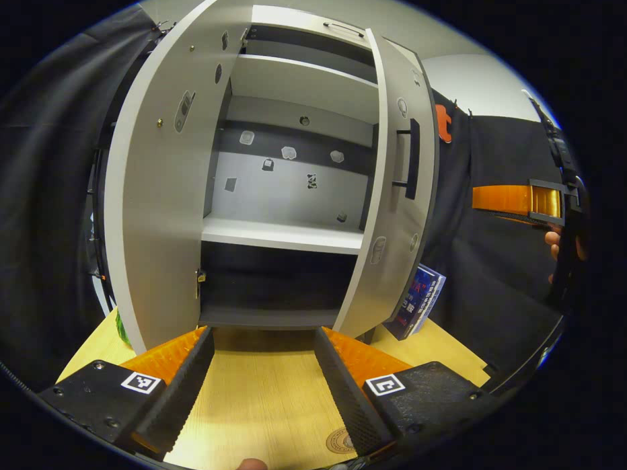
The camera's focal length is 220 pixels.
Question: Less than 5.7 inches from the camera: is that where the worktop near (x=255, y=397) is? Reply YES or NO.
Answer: NO

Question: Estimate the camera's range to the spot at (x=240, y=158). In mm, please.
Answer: 559 millimetres, roughly.

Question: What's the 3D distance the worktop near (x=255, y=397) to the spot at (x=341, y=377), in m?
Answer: Roughly 0.319 metres in a straight line.

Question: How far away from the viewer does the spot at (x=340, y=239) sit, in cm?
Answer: The camera is 46.7 centimetres from the spot at (x=340, y=239).

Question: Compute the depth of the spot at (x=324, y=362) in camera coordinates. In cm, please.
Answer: Estimated at 11.7 centimetres.

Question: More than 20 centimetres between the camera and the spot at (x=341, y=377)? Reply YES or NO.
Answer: NO

